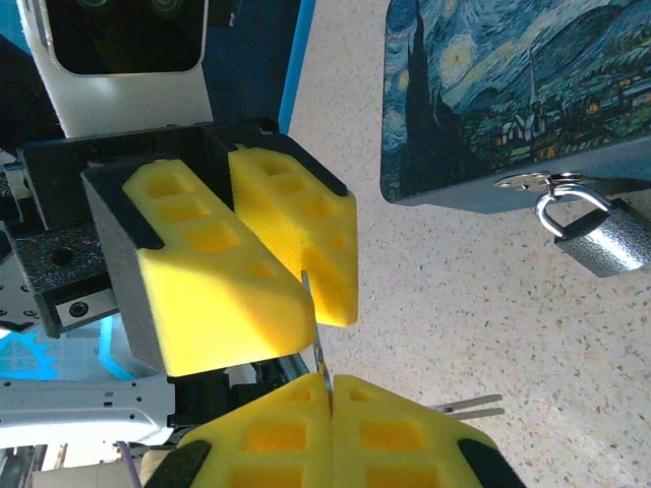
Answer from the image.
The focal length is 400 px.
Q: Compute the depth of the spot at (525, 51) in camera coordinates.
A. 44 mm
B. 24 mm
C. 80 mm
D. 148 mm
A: D
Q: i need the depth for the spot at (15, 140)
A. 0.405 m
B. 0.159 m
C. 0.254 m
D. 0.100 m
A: B
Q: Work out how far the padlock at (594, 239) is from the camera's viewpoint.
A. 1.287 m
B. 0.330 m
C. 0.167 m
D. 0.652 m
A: C
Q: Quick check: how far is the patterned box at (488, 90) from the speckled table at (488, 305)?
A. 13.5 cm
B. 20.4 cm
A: A
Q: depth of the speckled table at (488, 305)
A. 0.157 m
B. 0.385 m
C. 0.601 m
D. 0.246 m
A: D
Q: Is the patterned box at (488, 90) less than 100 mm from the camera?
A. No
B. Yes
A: A
